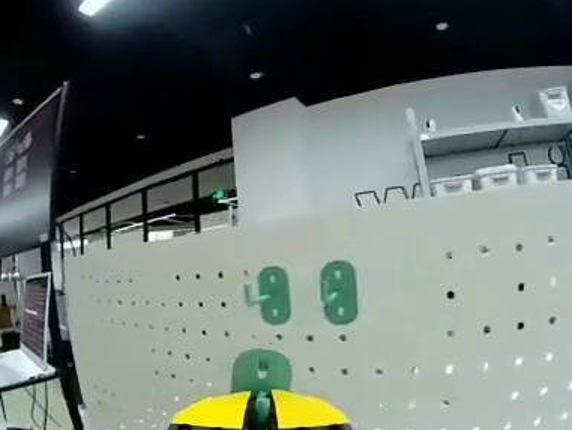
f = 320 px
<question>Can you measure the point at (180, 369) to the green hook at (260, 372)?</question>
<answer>roughly 20 cm</answer>
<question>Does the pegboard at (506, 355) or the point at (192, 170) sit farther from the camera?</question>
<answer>the point at (192, 170)</answer>
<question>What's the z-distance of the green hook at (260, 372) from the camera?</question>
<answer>roughly 12 cm</answer>
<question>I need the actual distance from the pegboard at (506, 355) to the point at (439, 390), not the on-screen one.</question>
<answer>roughly 5 cm</answer>
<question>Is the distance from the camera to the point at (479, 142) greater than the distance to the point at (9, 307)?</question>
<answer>no</answer>
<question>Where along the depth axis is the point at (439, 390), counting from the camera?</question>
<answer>roughly 18 cm</answer>
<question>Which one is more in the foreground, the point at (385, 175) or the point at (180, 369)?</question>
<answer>the point at (180, 369)</answer>
